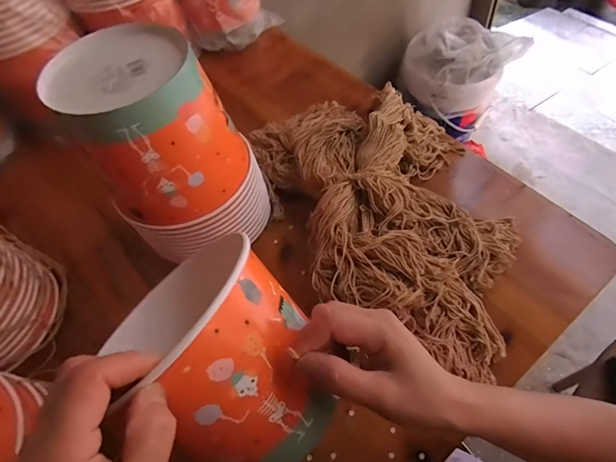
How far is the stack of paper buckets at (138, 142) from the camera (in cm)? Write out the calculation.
Endpoints: (104, 28), (253, 241)
Real span ≈ 28.0 cm
Span in pixels = √((253 − 104)² + (241 − 28)²) = 260 px
Focal length ≈ 370 px
Depth = focal length × real span ÷ span in pixels = 370 × 28.0 ÷ 260 = 39.8 cm
